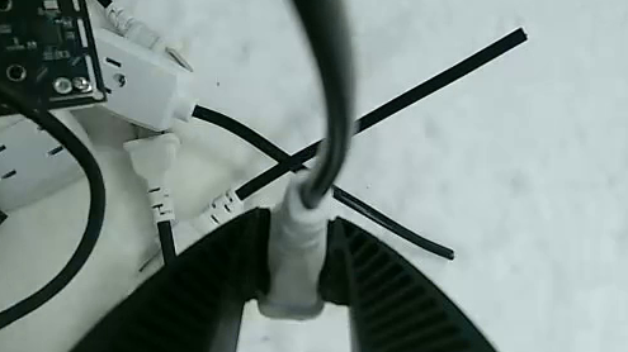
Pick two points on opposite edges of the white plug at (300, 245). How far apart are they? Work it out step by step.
Physical span ≈ 1.3 cm
Endpoints: (268, 243), (326, 247)
Apparent span = √((326 − 268)² + (247 − 243)²) = 58 px
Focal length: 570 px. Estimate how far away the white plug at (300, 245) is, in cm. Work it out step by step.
Depth = focal length × physical span / apparent span = 570 × 1.3 / 58 = 12.8 cm
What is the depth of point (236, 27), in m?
0.28
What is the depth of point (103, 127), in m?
0.27
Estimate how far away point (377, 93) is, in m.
0.27
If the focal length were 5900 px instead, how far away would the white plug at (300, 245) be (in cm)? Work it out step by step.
Depth = focal length × physical span / apparent span = 5900 × 1.3 / 58 = 132.2 cm
